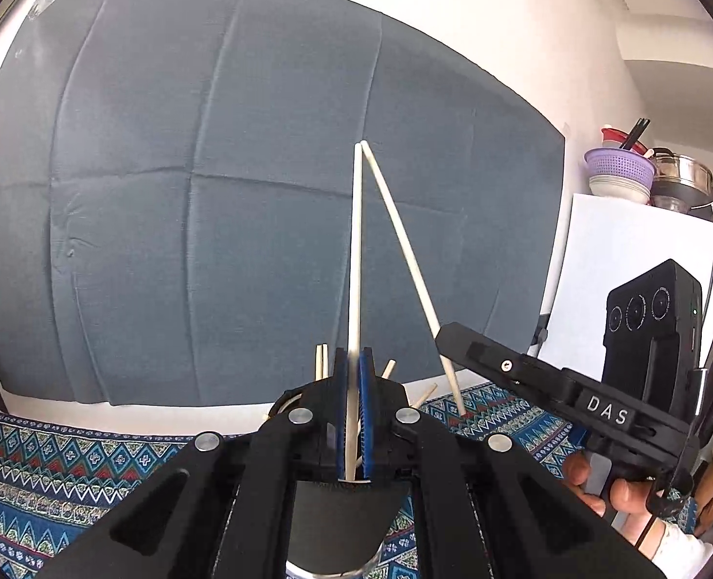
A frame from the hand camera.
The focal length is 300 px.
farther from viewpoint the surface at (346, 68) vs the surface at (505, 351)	The surface at (346, 68).
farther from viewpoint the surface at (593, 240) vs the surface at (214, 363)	The surface at (593, 240).
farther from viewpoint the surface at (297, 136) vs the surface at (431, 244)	The surface at (431, 244).
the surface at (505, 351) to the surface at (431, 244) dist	34.5 centimetres.
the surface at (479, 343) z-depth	14.0 centimetres.
